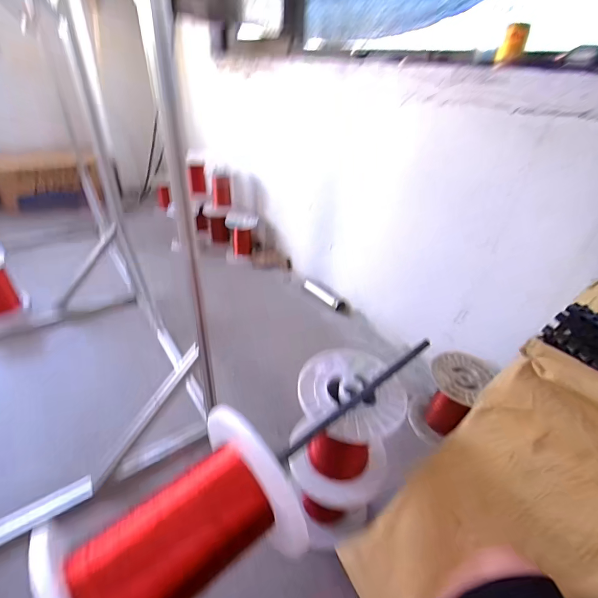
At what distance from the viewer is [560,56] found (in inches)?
29.97

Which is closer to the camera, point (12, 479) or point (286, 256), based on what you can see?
point (12, 479)

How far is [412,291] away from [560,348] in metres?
0.720

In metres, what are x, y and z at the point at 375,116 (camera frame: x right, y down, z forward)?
(0.259, -0.613, 1.129)

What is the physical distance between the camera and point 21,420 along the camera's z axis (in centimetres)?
101.4

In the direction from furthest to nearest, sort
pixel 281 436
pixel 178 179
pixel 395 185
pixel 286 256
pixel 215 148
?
pixel 215 148 > pixel 286 256 > pixel 395 185 > pixel 281 436 > pixel 178 179

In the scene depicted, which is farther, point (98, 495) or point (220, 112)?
point (220, 112)

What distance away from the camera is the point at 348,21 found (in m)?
1.101

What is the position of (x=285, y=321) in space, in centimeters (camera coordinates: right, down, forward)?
(-5.9, 10.2, 150.9)

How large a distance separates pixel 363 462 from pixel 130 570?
49.0 cm

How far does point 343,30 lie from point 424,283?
2.928 ft

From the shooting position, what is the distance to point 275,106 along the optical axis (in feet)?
5.129

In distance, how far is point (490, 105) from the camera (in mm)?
841

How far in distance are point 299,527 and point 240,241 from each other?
5.111 feet

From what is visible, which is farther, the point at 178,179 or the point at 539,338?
the point at 178,179

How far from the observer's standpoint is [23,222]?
2123 mm

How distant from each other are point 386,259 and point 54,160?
7.089ft

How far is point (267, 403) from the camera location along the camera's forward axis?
1.097 metres

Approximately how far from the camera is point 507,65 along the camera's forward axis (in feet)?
2.590

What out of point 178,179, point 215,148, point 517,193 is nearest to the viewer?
point 178,179

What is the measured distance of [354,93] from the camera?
1163 millimetres

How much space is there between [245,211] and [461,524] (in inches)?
67.21

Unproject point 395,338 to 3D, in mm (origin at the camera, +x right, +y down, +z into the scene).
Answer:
(376, 155, 1311)
